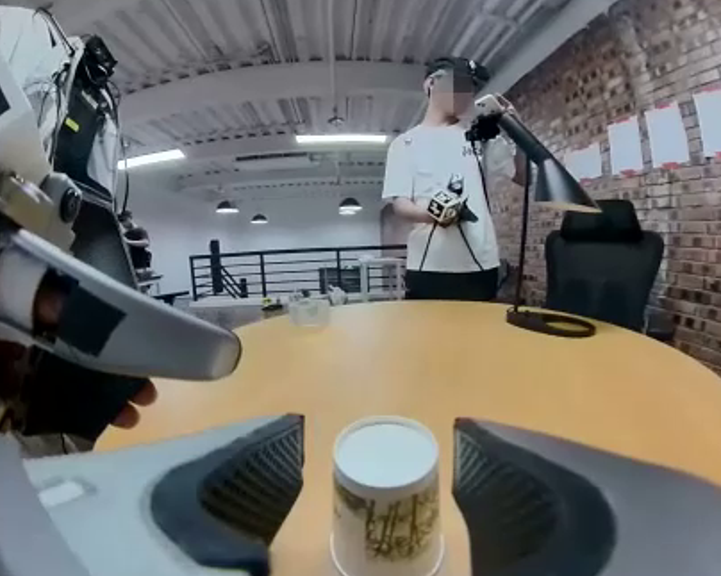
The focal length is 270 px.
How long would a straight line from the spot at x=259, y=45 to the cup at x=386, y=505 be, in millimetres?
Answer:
Looks like 3342 mm.
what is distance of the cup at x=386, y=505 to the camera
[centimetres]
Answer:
About 10.2 cm.
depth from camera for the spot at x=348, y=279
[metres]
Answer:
4.950 m.
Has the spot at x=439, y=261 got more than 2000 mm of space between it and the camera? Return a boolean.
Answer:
False
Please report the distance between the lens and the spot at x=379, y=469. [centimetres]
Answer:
11.2 cm or so.
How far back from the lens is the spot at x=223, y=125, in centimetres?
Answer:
The spot at x=223, y=125 sits about 359.0 cm away.
